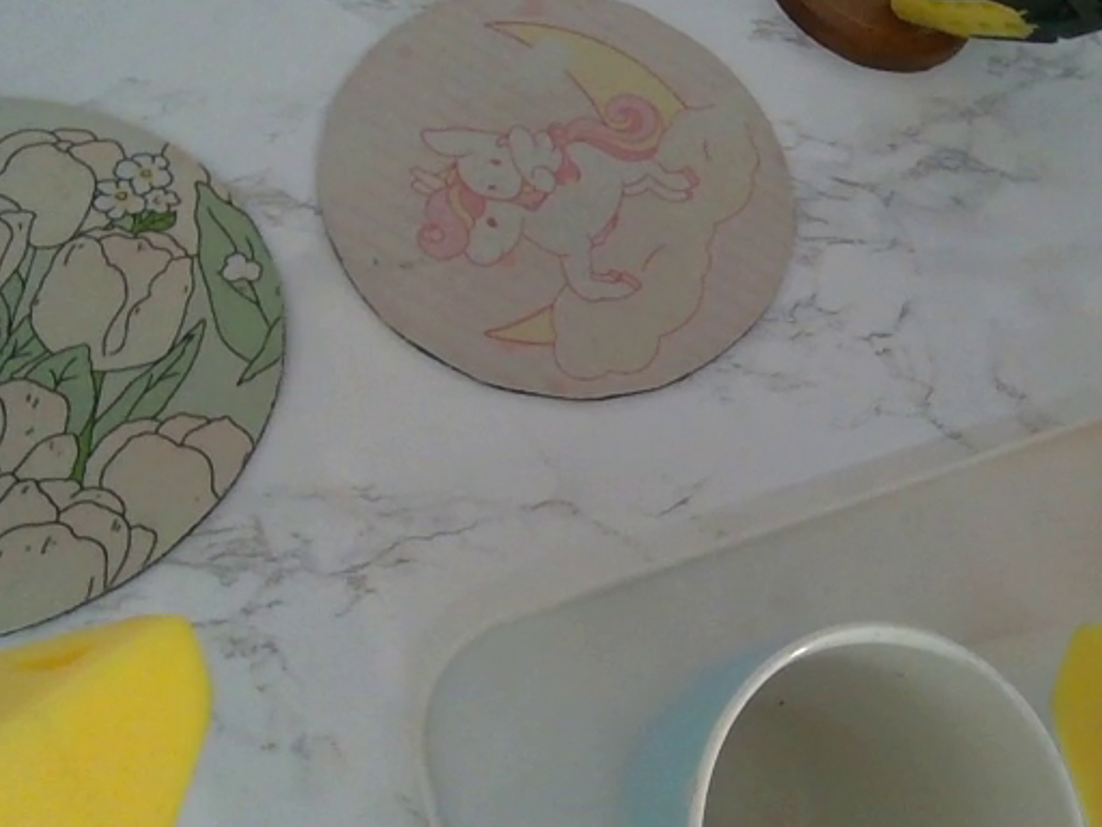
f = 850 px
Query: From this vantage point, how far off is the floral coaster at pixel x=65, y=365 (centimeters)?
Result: The camera is 25.4 centimeters from the floral coaster at pixel x=65, y=365.
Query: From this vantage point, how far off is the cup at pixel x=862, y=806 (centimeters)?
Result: The camera is 22.6 centimeters from the cup at pixel x=862, y=806.
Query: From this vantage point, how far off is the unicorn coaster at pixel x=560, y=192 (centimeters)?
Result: The camera is 31.4 centimeters from the unicorn coaster at pixel x=560, y=192.
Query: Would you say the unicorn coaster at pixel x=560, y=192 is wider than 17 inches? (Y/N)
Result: N.
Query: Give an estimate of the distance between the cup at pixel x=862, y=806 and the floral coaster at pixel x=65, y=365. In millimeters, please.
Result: I'd say 265 millimeters.
